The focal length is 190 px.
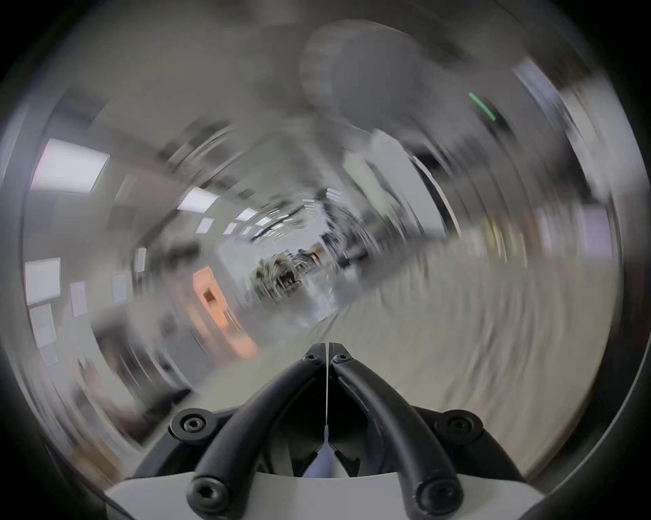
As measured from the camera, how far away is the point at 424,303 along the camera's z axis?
838 millimetres

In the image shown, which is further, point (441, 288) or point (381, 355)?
point (441, 288)

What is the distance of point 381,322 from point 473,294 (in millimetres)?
458

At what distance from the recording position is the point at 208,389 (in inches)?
31.62

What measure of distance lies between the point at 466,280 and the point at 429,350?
483 mm

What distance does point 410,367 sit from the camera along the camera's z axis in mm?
515

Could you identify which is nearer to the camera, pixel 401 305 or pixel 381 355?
pixel 381 355

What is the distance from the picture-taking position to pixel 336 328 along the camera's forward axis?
1.070 meters

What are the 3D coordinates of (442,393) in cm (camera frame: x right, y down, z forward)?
(29.8, 34.0, 35.5)

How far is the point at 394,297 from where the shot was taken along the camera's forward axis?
1088 millimetres

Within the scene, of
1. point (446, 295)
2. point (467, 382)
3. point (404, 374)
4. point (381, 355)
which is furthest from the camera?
point (446, 295)

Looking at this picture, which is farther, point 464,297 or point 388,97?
point 388,97

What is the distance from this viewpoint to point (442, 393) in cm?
35.7

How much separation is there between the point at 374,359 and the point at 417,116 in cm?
147.5

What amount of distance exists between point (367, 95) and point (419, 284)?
126.0 cm

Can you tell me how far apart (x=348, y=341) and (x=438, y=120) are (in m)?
1.532

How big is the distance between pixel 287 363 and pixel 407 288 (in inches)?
31.95

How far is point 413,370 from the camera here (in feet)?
1.628

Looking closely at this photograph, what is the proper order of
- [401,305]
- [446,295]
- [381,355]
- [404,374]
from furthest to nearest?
[401,305] > [446,295] > [381,355] > [404,374]

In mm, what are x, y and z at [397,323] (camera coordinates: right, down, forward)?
(326, 285, 804)

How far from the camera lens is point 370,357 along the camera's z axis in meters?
0.667

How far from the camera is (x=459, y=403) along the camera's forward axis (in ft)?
0.985

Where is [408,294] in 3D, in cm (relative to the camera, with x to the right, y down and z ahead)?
(47.2, 19.3, 102.3)
